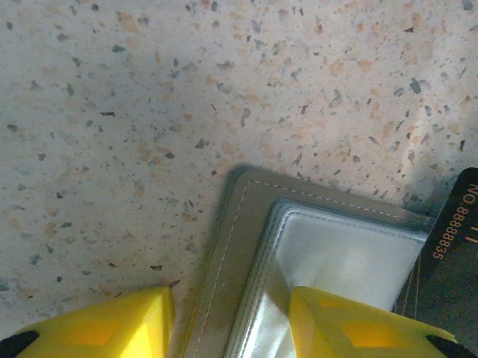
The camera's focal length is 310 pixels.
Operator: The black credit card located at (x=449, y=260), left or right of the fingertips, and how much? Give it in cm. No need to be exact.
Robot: right by 7 cm
